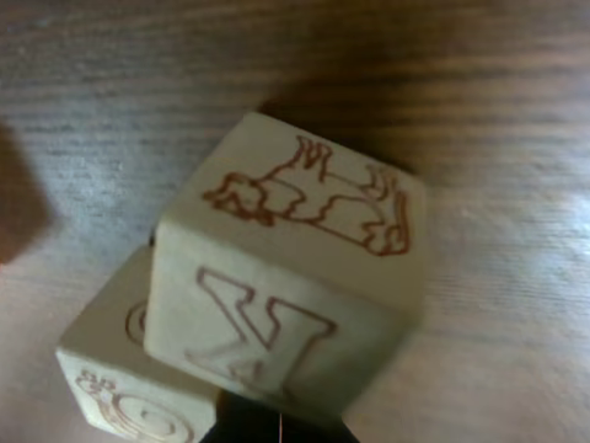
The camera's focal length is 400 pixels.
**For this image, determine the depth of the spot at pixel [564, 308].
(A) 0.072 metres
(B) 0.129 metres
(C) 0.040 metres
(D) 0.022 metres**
(A)

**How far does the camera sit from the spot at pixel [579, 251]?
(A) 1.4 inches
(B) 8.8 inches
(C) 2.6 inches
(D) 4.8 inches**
(C)

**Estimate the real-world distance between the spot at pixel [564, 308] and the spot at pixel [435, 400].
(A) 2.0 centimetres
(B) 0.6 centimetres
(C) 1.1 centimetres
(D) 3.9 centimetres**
(D)

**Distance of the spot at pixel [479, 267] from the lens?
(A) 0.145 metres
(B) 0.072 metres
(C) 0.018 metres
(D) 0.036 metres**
(B)

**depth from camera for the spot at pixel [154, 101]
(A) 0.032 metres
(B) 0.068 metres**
(B)

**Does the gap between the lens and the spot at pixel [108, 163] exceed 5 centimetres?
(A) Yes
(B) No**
(A)

